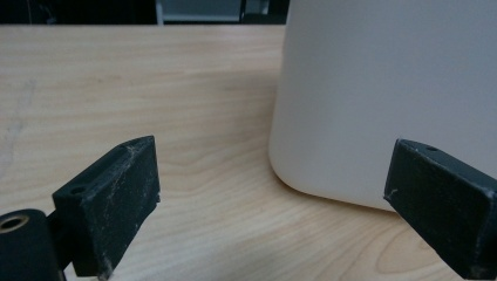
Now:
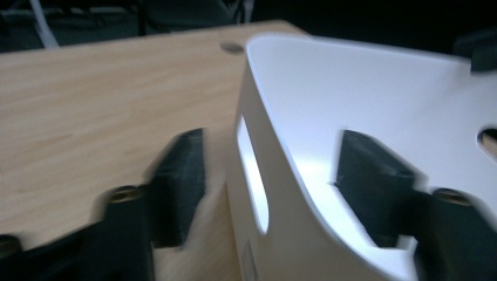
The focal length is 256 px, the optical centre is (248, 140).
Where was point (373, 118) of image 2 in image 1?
out of view
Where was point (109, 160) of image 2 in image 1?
[210, 91]
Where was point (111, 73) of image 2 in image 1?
[218, 42]
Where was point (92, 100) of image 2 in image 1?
[201, 55]
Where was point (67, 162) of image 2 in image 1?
[177, 87]
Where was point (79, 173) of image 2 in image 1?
[185, 95]
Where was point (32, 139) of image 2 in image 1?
[154, 71]
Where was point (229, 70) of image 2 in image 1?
hidden
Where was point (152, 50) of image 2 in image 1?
[253, 33]
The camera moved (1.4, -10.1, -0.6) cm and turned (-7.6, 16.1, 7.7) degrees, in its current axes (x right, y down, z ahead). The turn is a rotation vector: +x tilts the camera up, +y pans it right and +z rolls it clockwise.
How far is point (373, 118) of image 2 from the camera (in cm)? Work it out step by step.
Match in image 1: out of view, so can't triangulate
Estimated depth ≈ 26.7 cm
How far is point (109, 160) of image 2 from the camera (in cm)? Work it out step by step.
Match in image 1: (210, 91)
Lens distortion: small
Corrected for the turn = (210, 91) rotated by (7.6, -16.1, -7.7) degrees = (118, 60)
Shift in y = 60 - 160 = -100 px
Pixels from centre = 60 - 140 = -80 px
Depth = (focal length · move down - pixels from centre · move ahead) / shift = (256 · (-10.1) - (-80) · (-0.6)) / (-100) = (-2585.6 - 48) / (-100) = -2633.6 / (-100) = 26.3 cm
